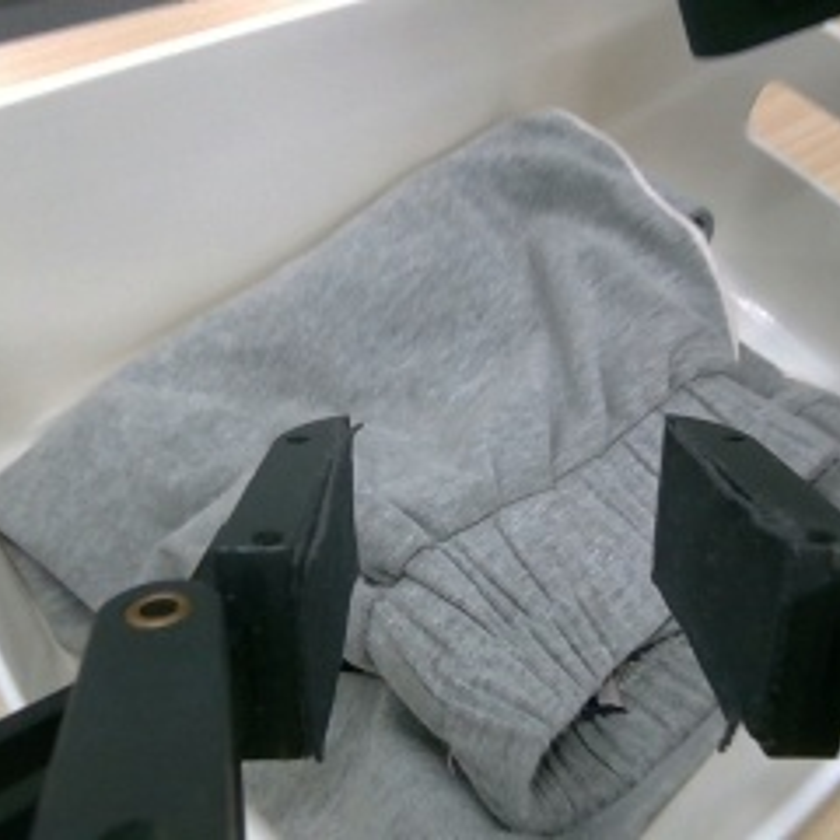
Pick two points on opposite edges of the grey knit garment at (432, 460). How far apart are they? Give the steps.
Real size ~ 17.0 cm
Edge pixels: (252, 292), (713, 722)
Apparent size = sqrt((713 - 252)**2 + (722 - 292)**2) = 630 px
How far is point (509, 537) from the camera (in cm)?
17.0
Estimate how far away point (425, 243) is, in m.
0.237
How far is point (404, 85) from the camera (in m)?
0.235
